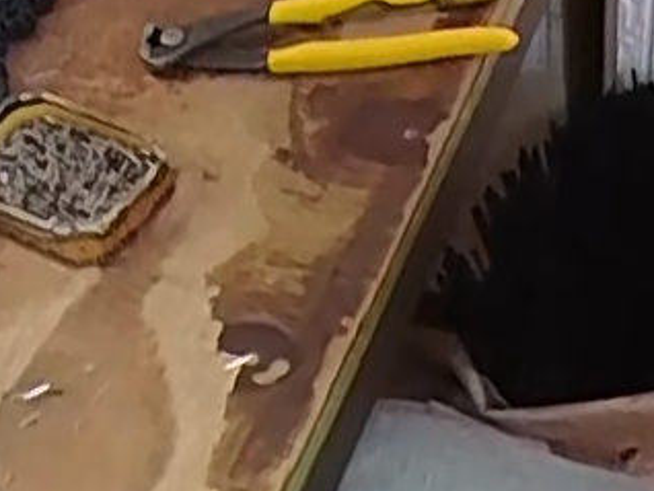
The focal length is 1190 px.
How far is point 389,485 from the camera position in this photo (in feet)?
1.52

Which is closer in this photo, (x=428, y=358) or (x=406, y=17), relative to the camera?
(x=406, y=17)

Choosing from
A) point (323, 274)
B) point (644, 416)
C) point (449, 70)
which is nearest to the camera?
point (323, 274)

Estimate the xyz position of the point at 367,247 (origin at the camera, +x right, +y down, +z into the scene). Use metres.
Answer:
(0.015, 0.001, 0.458)

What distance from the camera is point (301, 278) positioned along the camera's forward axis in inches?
17.80

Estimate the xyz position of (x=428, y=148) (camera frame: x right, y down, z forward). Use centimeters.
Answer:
(4.2, -4.0, 48.7)

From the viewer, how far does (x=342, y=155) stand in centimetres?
48.8

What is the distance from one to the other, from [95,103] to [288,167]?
0.344 feet

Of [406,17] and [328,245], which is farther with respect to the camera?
[406,17]

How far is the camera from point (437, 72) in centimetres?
50.2

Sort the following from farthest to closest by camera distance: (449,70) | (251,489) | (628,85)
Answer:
(628,85)
(449,70)
(251,489)

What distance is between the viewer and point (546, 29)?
843mm

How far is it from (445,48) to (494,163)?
0.924ft

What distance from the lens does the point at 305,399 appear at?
1.379 ft

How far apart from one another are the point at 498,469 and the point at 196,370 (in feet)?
0.41

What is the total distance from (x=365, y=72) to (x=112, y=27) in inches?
5.18

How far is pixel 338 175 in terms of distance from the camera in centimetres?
48.3

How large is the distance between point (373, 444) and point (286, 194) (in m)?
0.11

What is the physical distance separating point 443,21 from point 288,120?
0.288 ft

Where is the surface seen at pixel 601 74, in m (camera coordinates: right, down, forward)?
(0.183, -0.114, 0.785)

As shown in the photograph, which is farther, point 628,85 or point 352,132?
point 628,85

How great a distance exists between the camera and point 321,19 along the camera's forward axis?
0.54 meters

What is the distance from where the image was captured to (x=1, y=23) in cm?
56.6
